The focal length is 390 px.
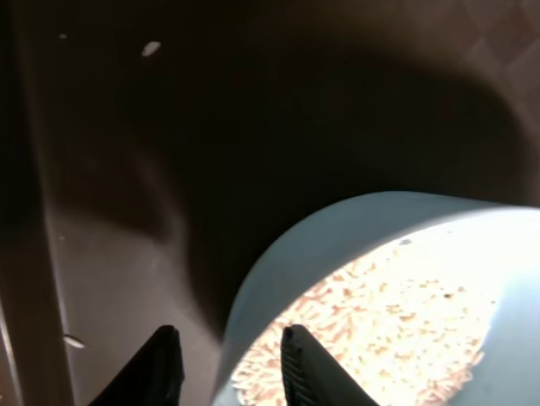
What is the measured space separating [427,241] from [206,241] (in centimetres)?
6.5

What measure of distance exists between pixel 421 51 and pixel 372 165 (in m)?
0.035

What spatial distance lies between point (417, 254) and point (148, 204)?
0.080 meters

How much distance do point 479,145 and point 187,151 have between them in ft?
0.303

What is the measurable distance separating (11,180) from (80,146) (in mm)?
22

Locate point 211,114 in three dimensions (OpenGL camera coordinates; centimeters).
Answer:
(-1.7, 2.5, -10.9)

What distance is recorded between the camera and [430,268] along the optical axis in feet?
0.391

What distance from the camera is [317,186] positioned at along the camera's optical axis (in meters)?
0.123

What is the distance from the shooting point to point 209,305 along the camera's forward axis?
0.129 metres

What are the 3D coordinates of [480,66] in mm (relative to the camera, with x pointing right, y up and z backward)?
(62, 41, -121)

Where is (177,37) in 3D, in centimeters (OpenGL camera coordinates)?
(-2.5, 4.4, -10.0)

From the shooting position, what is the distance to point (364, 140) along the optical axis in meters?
0.121

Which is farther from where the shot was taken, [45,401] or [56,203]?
[45,401]

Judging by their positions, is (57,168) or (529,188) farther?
(529,188)

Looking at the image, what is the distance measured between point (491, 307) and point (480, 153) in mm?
49

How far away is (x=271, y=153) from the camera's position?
116mm

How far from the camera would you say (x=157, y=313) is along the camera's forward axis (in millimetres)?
126

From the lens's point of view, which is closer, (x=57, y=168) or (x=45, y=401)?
(x=57, y=168)

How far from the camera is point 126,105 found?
10.3 centimetres

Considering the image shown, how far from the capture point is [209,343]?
0.133 meters

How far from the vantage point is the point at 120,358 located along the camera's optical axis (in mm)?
129
